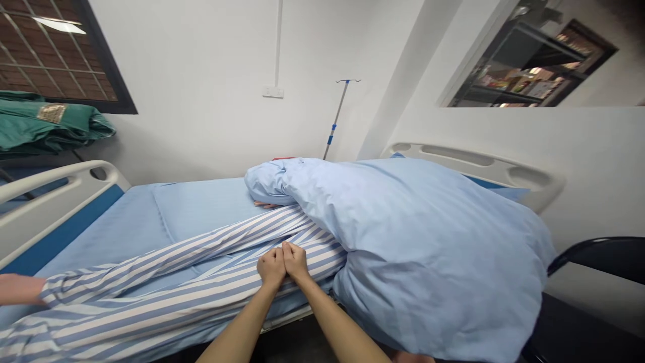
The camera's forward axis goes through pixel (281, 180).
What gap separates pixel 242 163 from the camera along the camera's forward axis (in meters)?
1.325

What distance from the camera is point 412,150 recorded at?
1214 millimetres

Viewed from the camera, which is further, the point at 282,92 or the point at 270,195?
the point at 282,92

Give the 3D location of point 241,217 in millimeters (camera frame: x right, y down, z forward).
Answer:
(-189, 228, 731)

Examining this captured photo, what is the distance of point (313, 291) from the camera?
0.326 meters

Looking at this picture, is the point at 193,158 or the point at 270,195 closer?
the point at 270,195

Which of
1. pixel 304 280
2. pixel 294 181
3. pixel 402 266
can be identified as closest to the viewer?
pixel 402 266

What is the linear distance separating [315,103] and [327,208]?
1280 mm

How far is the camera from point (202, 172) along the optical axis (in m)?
1.311

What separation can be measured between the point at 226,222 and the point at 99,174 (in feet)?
4.457

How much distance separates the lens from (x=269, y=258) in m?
0.389

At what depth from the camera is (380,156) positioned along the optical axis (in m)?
1.547

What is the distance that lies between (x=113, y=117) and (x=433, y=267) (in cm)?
192.4

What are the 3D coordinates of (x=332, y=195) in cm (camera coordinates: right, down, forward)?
(14.4, 5.5, 45.4)

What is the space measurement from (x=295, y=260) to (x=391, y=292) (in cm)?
19.7

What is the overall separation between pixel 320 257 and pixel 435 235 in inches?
10.95

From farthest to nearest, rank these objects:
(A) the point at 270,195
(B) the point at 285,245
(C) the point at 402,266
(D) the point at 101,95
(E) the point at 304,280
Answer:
(D) the point at 101,95 > (A) the point at 270,195 > (B) the point at 285,245 > (E) the point at 304,280 > (C) the point at 402,266

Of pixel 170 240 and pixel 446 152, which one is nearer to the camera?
pixel 170 240

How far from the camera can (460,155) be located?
3.640 ft

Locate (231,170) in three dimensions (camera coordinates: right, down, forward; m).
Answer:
(-0.427, -0.115, 1.325)

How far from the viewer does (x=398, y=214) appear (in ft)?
1.178

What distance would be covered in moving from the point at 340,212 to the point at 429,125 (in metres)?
1.376

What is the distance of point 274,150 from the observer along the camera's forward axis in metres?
1.357
